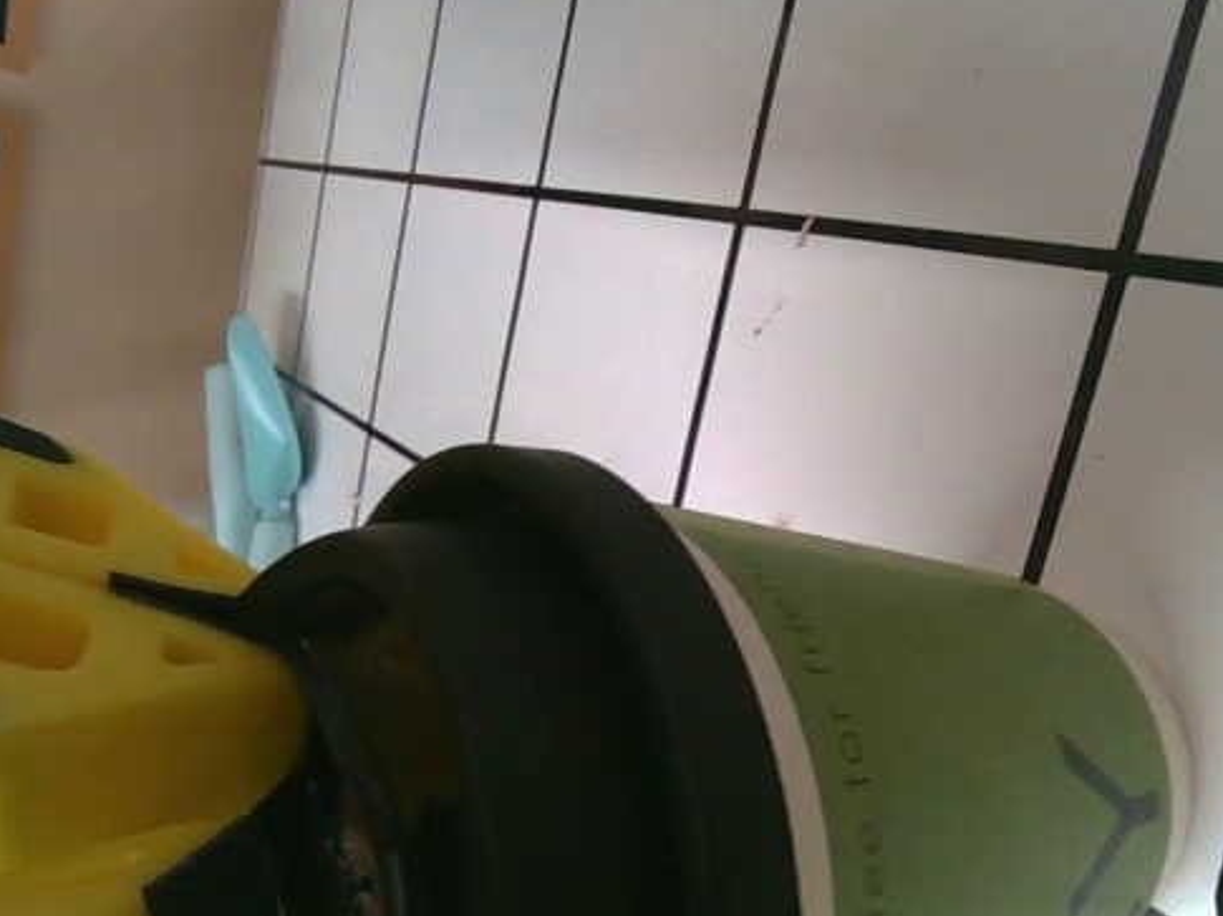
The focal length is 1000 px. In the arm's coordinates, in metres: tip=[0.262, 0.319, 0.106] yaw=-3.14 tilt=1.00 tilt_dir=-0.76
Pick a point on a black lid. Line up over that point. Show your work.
Black lid: pixel (556, 851)
Going straight down, the gripper lands at: (742, 870)
Gap right in the picture ≈ 0.005 m (as if seen from straight overhead; perspective puts the point's pixel left of the landing spot)
Gap up in the picture ≈ 0.006 m
Picture right, in the arm's axes = (cos(yaw), sin(yaw)) = (cos(-3.14), sin(-3.14)) = (-1.000, -0.002)
Picture up, in the arm's axes = (-sin(yaw), cos(yaw)) = (0.002, -1.000)
Move = gap right × picture right + gap up × picture up = 0.005 × (-1.000, -0.002) + 0.006 × (0.002, -1.000) = (-0.005, -0.006) m
Goal = tip + move = (0.262, 0.319) + (-0.005, -0.006) = (0.257, 0.313) m
Distance to move = √((-0.005)² + (-0.006)²) = 0.008 m
Already lined up (within 0.02 m)? 0.008 < 0.02, so yes
